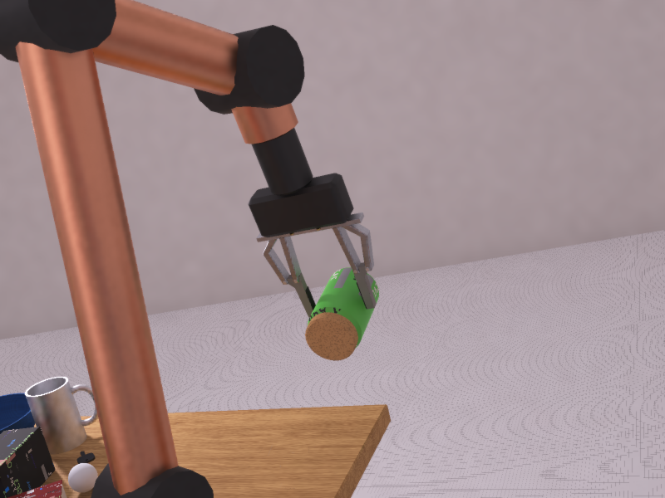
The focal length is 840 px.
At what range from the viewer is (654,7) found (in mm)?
4071

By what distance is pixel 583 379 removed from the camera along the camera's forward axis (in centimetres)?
302.8

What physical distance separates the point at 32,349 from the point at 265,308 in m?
1.395

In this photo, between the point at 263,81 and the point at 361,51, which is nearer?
the point at 263,81

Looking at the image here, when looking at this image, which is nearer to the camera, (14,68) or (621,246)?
(621,246)

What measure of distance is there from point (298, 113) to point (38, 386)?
3.287 m

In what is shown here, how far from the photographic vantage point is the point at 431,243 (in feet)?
15.031

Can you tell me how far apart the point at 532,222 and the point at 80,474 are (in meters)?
3.634

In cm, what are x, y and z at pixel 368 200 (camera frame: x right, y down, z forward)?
(19.6, -26.4, 455.9)

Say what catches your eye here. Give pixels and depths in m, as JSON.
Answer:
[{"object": "ball", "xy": [82, 477], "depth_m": 1.149}, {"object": "jar", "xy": [339, 317], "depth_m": 0.961}]

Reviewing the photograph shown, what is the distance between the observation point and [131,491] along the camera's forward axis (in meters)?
0.785

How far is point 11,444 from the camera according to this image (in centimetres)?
119.5

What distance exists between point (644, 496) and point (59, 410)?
1.693 m

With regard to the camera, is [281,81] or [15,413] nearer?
[281,81]

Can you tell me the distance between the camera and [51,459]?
129.3 cm

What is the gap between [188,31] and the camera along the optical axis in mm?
800

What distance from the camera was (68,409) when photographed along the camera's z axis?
1304 millimetres

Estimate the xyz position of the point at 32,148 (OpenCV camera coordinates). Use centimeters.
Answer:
(-169.4, -57.1, 474.1)
